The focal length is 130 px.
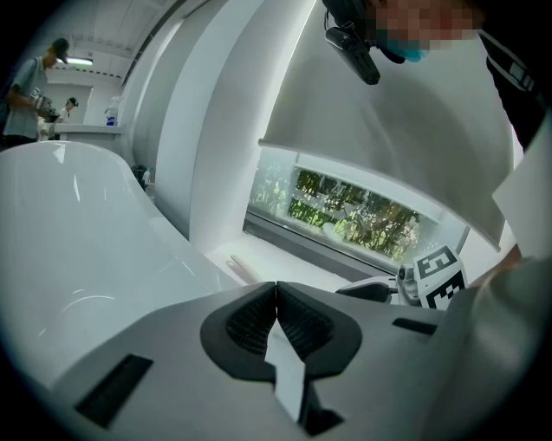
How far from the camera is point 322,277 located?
1.229 ft

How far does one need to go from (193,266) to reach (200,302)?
0.353 ft

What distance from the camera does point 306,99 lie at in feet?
0.89

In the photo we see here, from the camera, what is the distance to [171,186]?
26.2 centimetres

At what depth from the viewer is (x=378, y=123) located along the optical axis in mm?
231

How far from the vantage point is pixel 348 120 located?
9.97 inches

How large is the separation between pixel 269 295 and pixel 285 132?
36.3 cm

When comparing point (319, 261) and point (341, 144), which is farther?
point (319, 261)

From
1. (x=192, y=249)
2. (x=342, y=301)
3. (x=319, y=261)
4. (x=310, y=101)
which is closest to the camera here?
(x=342, y=301)

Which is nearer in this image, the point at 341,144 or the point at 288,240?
the point at 341,144

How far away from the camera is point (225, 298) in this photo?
0.08 metres

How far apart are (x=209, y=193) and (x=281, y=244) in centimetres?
29.1

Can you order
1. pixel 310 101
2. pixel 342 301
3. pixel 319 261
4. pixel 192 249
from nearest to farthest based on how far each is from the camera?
pixel 342 301, pixel 192 249, pixel 310 101, pixel 319 261

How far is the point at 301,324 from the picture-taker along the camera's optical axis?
7.3 centimetres

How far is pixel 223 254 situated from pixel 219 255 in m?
0.01

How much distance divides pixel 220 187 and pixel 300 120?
267mm

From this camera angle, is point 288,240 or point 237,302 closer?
point 237,302

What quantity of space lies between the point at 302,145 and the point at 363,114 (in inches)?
7.16

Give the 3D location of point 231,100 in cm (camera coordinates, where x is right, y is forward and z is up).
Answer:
(-9.1, 20.3, 24.7)

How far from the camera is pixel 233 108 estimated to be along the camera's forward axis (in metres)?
0.22

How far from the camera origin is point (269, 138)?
322mm

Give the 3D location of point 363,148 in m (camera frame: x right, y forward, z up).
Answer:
(0.210, 0.255, 0.172)

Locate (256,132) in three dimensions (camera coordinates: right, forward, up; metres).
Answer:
(-0.052, 0.312, 0.240)
